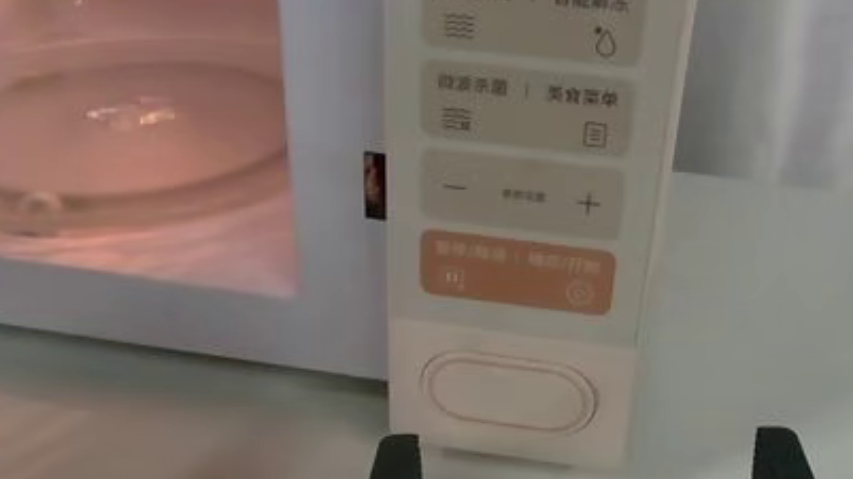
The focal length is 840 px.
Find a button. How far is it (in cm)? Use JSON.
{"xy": [522, 394], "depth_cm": 27.3}
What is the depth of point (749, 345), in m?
0.376
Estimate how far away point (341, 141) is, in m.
0.241
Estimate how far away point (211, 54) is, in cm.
50.8
